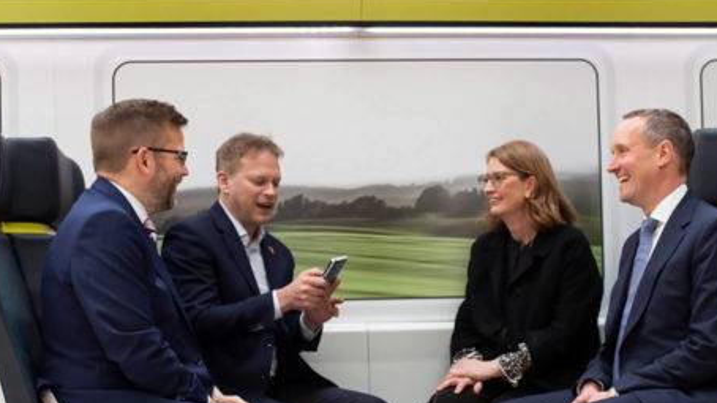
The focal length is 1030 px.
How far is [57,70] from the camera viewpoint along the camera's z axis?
4056 mm

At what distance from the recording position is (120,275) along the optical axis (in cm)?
274

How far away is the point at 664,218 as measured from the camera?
3286mm

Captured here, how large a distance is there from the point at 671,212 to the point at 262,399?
147cm

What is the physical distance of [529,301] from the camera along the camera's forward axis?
3.67 m

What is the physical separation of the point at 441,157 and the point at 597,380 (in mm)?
1200

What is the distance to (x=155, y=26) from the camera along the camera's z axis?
12.8 feet

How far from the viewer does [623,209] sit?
4.16 m

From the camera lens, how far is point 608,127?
4.15 m

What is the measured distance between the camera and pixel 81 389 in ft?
9.15

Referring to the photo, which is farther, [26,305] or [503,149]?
[503,149]

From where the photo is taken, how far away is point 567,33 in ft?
13.5

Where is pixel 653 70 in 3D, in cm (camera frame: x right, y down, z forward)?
(119, -53, 417)

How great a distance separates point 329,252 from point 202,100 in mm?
777

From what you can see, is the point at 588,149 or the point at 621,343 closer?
the point at 621,343

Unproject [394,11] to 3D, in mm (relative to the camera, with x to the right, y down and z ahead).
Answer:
(133, -709, 3882)

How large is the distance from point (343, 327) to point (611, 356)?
1.10 m

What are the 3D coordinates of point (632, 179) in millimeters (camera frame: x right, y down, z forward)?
(889, -72, 3331)

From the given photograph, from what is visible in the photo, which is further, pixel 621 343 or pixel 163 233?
pixel 163 233

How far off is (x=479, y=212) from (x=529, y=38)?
725 millimetres

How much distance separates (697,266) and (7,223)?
2.12 m
